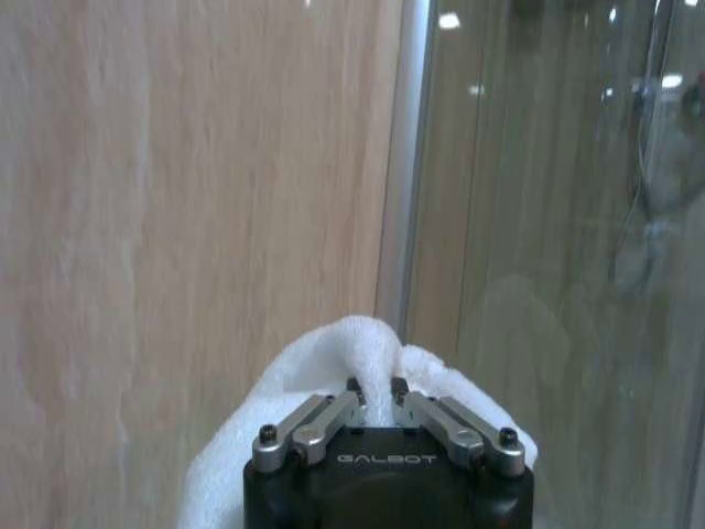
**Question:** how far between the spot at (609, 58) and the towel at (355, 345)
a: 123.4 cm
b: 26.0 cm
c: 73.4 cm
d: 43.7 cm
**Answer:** d

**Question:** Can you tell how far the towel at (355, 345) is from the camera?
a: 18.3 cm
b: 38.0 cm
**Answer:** a

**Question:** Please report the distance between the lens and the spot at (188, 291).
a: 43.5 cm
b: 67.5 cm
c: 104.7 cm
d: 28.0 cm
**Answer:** d

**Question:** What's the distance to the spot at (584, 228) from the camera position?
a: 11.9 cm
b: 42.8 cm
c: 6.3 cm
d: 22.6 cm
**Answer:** b

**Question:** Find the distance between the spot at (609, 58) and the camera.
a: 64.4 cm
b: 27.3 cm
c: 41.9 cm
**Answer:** c

